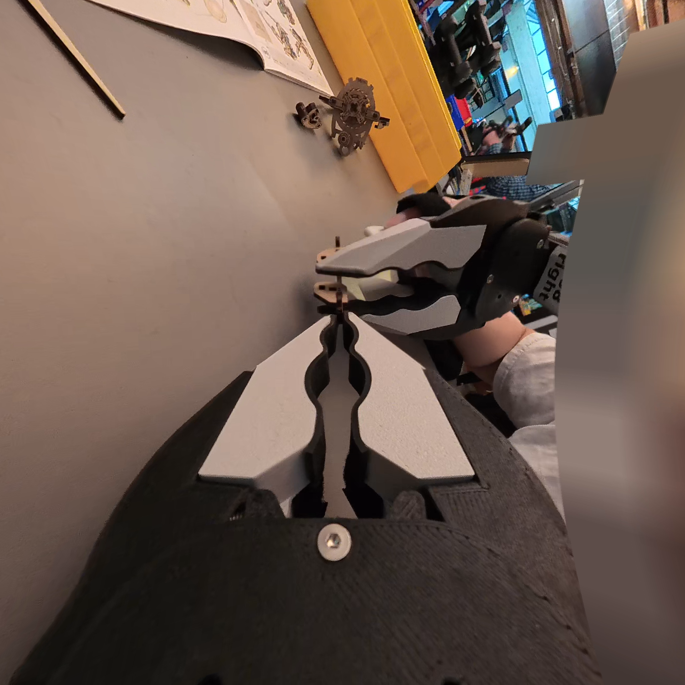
How far away does the spot at (210, 31) sit from the point where this was shot?
(A) 183 millimeters (B) 110 millimeters
Answer:
(A) 183 millimeters
How far is the spot at (141, 167) to the spot at (210, 31)?
(A) 131 millimeters (B) 68 millimeters
Answer:
(A) 131 millimeters
Please estimate how far the spot at (101, 663) lies from the spot at (556, 51).
(A) 20338 millimeters (B) 7194 millimeters (C) 10172 millimeters (D) 14383 millimeters
Answer:
(B) 7194 millimeters
I'd like to know which is nearer the camera: the spot at (141, 167) or the spot at (158, 411).
(A) the spot at (158, 411) (B) the spot at (141, 167)
Answer:
(A) the spot at (158, 411)
What's the z-distance of the spot at (101, 663) from the camera?
(A) 6 millimeters (B) 21 millimeters (C) 11 millimeters (D) 38 millimeters
Answer:
(D) 38 millimeters
Depth estimate for the spot at (347, 410), please.
(A) 137 millimeters (B) 293 millimeters (C) 200 millimeters (D) 430 millimeters
Answer:
(C) 200 millimeters
Give me the range from the camera to the spot at (310, 478).
(A) 78 millimeters (B) 18 millimeters (C) 37 millimeters (D) 162 millimeters
Answer:
(A) 78 millimeters
Say the depth of the spot at (556, 51).
(A) 4472 millimeters (B) 6679 millimeters (C) 2995 millimeters (D) 9974 millimeters
Answer:
(A) 4472 millimeters
